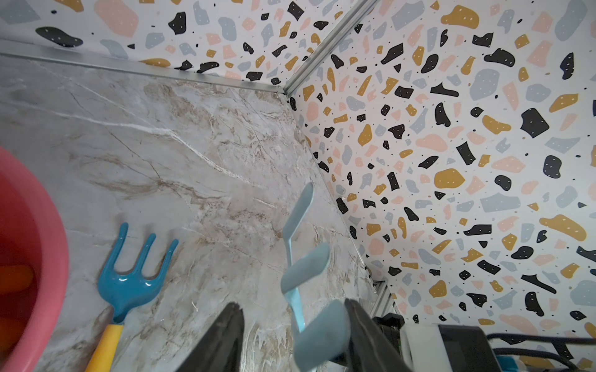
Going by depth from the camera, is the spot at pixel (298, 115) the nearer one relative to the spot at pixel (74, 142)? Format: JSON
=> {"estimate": false}
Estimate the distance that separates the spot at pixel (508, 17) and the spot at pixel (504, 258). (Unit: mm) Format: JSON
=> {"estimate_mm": 510}
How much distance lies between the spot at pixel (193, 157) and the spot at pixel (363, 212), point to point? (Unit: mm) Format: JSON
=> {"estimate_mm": 547}
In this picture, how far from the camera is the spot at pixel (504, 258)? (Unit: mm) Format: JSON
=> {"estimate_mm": 528}
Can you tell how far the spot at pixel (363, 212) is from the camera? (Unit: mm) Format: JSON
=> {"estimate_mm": 715}
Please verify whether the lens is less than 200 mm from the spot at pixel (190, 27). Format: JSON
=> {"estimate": false}
